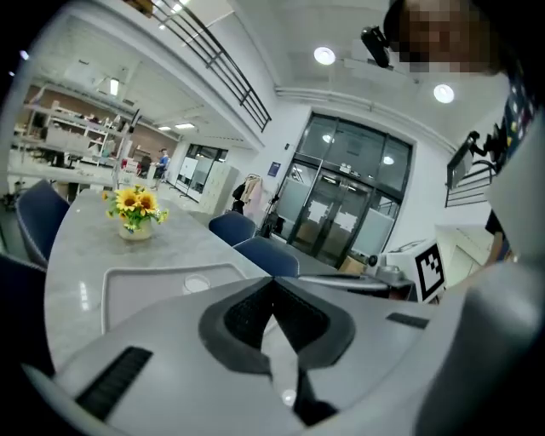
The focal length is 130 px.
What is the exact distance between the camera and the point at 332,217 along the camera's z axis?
3.501 metres

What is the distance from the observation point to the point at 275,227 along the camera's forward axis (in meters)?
4.077

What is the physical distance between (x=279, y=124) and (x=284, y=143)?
0.814 meters

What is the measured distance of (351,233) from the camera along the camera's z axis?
328.9 centimetres

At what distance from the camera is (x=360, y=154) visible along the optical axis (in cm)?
327.7

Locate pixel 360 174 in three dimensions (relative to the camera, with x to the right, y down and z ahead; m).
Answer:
(2.611, -1.237, 3.263)

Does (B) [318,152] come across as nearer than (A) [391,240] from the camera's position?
No

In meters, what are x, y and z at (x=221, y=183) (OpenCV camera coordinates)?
(-1.647, -1.064, 3.983)

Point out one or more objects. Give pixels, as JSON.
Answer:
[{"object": "small pale vase", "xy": [134, 228]}]

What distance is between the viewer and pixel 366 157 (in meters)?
3.210

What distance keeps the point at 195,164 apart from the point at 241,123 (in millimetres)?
3126

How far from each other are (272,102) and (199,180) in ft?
14.543

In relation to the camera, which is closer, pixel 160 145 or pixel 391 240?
pixel 391 240

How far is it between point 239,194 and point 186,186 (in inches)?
140.57

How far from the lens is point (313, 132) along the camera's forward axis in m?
3.804

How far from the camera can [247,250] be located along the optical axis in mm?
679

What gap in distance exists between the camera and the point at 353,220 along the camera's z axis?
3.276 m

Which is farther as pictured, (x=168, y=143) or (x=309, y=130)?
(x=168, y=143)
